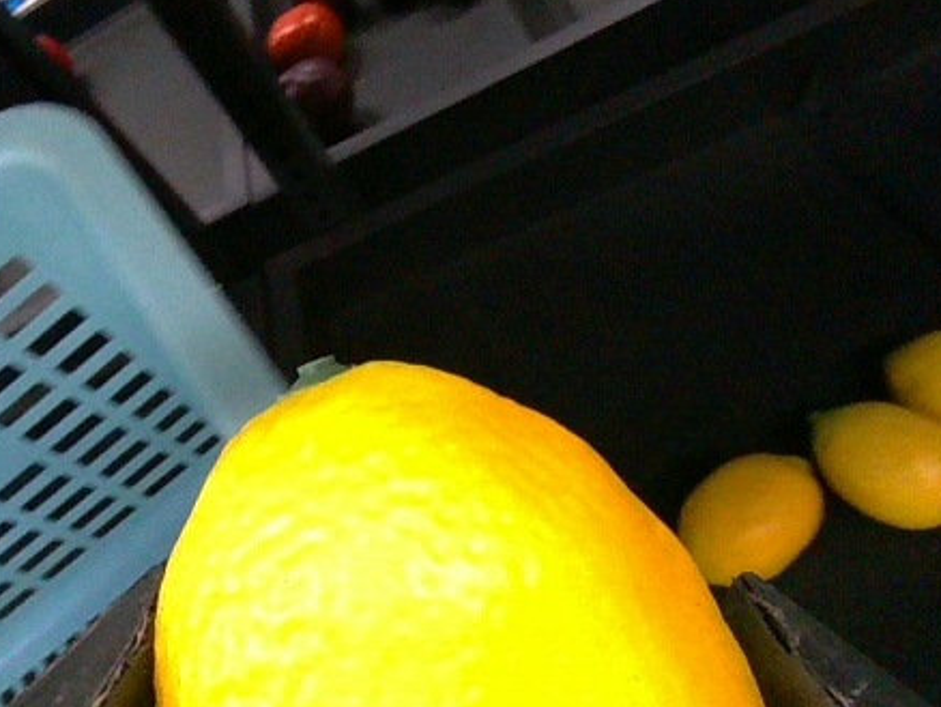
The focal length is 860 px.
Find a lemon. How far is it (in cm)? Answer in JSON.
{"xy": [753, 516], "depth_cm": 47.2}
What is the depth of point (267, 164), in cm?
69.0
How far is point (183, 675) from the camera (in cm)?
7.6
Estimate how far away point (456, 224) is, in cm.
71.2
